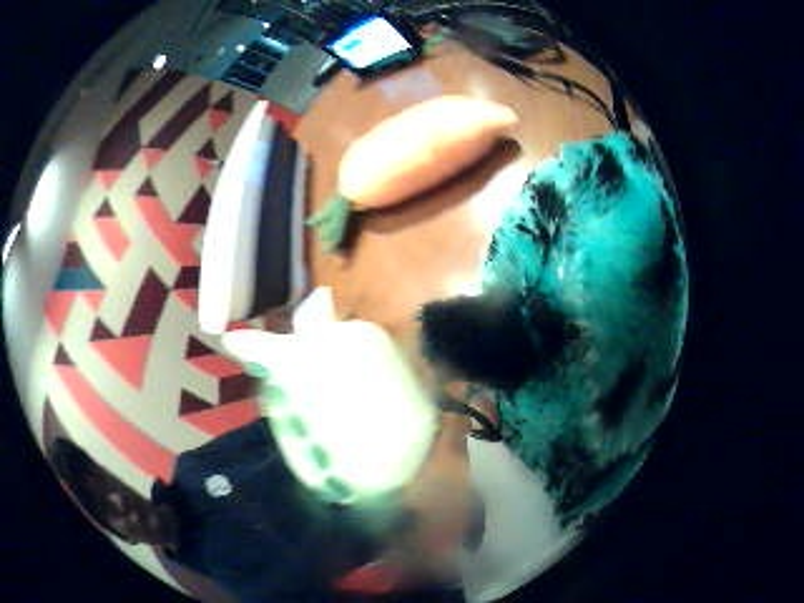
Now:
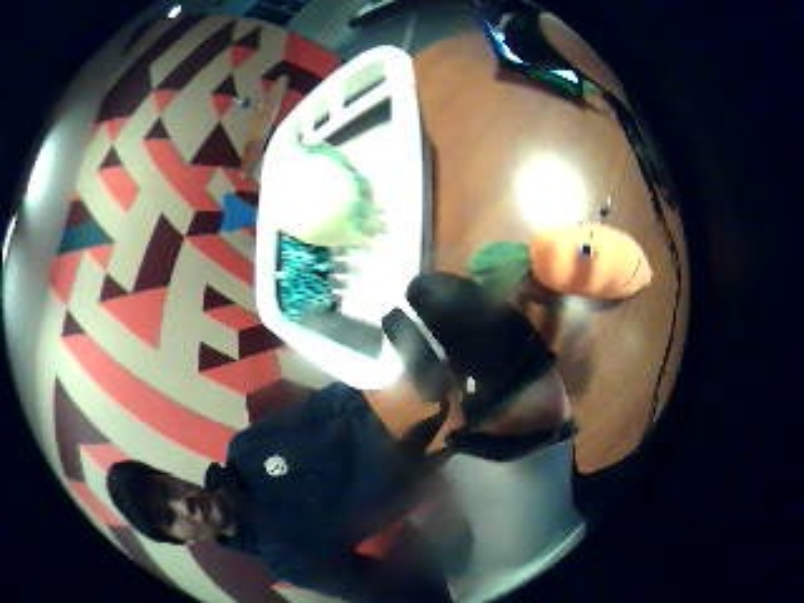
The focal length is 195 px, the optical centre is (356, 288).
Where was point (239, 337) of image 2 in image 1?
[220, 385]
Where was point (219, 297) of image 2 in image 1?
[202, 347]
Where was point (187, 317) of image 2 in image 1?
[170, 364]
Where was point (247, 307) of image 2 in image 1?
[228, 358]
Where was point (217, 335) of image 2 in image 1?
[198, 382]
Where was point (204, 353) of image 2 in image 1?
[185, 397]
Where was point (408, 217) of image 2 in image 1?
[243, 189]
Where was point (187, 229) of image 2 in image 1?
[173, 283]
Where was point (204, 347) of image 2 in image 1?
[185, 393]
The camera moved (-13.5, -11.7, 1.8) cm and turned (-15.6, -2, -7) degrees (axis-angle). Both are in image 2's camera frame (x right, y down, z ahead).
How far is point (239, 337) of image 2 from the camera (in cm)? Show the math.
Same point in image 1: (220, 385)
Lens distortion: too large to triangulate
Estimated depth ≈ 126.4 cm
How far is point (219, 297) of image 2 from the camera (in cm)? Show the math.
Same point in image 1: (202, 347)
Lens distortion: too large to triangulate
Estimated depth ≈ 138.2 cm
